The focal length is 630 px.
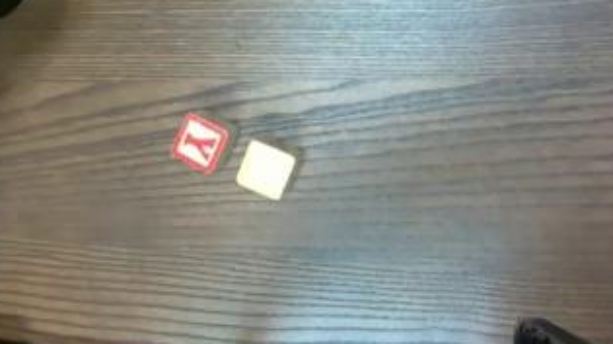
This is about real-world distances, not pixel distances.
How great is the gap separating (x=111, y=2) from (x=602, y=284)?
1.170 ft

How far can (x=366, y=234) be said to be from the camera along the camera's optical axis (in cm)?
42.4

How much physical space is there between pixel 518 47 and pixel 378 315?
0.188 meters

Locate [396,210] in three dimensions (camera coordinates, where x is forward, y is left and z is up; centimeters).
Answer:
(41.8, -5.4, -2.4)

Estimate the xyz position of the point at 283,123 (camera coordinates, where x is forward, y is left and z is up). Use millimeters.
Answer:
(419, 17, 32)

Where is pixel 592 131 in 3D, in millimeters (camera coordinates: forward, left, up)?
(394, -161, 25)

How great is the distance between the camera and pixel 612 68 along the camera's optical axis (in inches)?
15.20

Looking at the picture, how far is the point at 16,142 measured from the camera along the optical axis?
451 mm

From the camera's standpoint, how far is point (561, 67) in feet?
1.279

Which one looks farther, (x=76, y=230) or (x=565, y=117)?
(x=76, y=230)

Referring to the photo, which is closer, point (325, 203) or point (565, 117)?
point (565, 117)

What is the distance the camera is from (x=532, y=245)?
0.410 meters

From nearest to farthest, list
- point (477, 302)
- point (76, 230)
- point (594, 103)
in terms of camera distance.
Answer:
point (594, 103)
point (477, 302)
point (76, 230)

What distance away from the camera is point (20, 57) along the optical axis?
438 millimetres

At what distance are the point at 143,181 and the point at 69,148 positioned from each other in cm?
6.3

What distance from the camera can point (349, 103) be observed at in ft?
1.348

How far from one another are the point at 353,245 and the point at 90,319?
20.6 cm

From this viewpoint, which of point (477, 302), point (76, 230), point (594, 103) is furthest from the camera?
point (76, 230)

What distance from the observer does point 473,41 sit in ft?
1.292

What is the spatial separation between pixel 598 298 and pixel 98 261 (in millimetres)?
325

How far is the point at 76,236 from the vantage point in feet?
1.495

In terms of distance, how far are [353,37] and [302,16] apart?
1.38 inches

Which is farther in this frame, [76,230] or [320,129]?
[76,230]
